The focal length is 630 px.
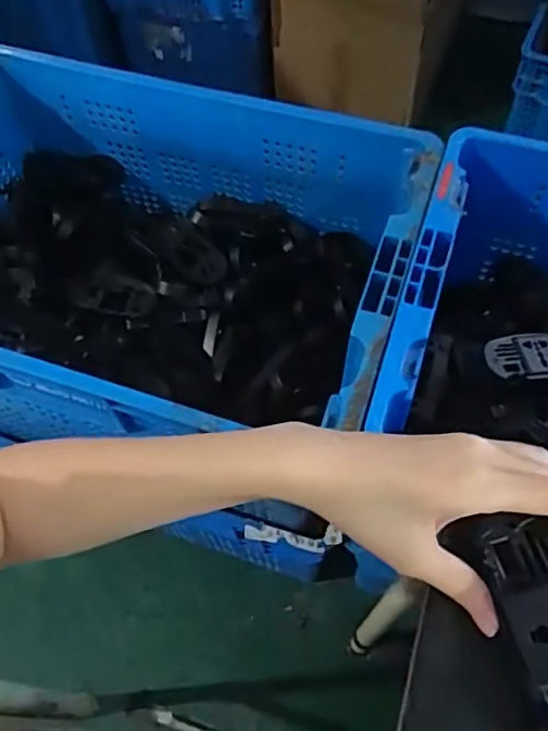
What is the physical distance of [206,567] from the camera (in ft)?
3.433

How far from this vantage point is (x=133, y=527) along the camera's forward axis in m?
0.354

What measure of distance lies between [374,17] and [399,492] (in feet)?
4.237

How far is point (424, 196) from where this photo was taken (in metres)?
0.640

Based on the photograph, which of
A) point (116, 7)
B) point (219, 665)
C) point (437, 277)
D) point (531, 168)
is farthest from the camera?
point (116, 7)

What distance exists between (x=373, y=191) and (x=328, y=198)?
6.1 centimetres

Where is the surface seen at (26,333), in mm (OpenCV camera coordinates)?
(-287, -36, 736)

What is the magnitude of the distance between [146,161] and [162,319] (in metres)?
0.227

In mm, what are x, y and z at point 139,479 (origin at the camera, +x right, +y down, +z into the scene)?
(-70, 60, 329)

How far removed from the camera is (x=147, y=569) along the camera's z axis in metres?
1.034

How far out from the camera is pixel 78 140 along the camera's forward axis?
853 mm

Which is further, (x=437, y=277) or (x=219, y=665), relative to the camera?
(x=219, y=665)

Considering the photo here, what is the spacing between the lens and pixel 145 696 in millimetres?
943

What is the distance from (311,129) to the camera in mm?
711

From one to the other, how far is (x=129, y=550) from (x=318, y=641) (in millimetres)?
334

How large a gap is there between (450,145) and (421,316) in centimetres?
21.7

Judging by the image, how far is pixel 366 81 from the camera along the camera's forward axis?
1441 millimetres

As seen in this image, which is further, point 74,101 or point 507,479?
point 74,101

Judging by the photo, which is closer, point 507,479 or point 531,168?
point 507,479

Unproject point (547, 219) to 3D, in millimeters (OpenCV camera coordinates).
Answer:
(308, -164, 714)

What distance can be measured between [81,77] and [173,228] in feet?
0.695

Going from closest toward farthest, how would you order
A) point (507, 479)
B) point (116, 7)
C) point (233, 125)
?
point (507, 479), point (233, 125), point (116, 7)

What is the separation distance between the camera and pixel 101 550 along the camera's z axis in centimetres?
103.3
